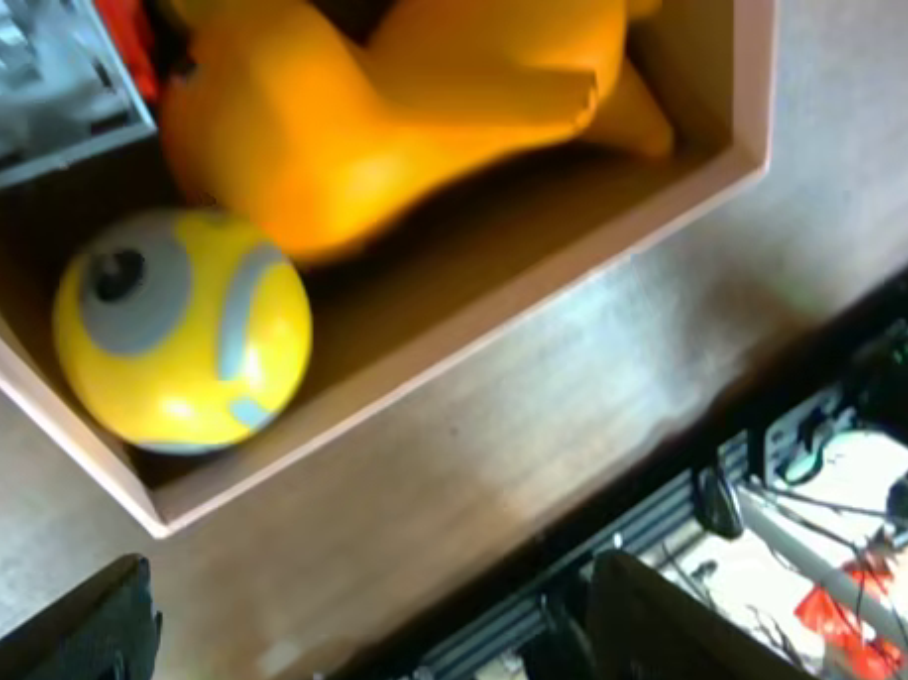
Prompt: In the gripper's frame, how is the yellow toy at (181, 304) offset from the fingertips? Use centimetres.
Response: Go 3.9 cm to the left, 2.5 cm up and 5.0 cm forward.

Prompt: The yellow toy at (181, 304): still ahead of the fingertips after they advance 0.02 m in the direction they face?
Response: Yes.

